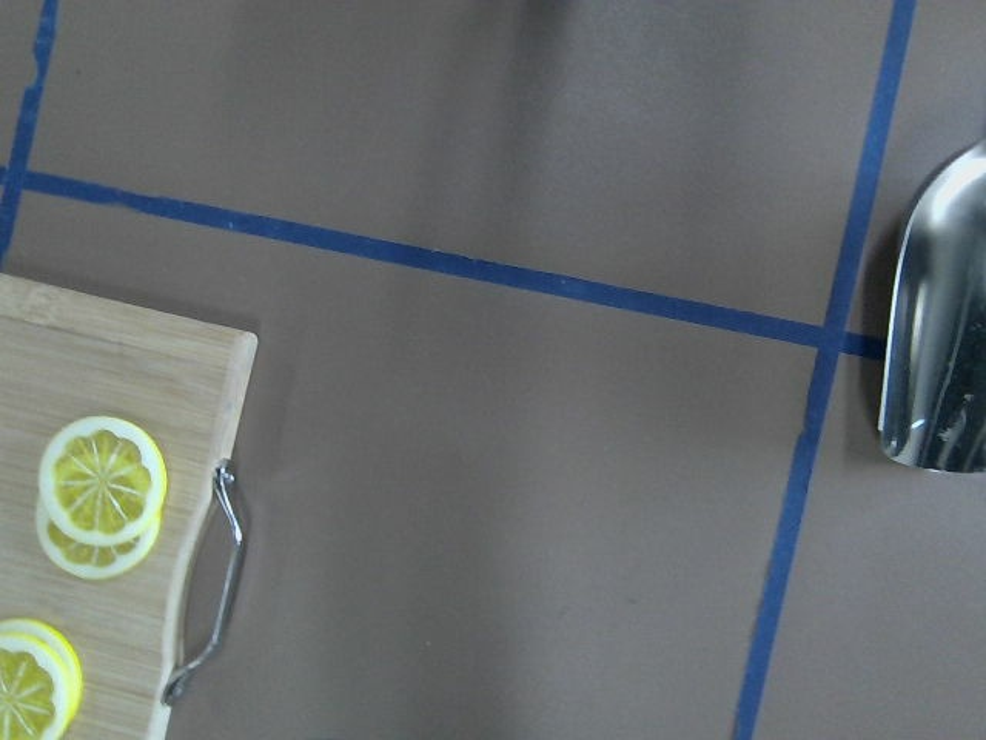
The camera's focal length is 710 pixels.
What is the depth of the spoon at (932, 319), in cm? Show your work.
Real size ≈ 12.7 cm
Opposite edges: (932, 179), (932, 469)
Apparent size = 469 − 179 = 290 px
Depth = focal length × real size / apparent size = 710 × 12.7 / 290 = 31.1 cm
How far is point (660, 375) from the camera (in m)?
0.33
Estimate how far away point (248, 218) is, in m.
0.34
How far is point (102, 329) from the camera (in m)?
0.33
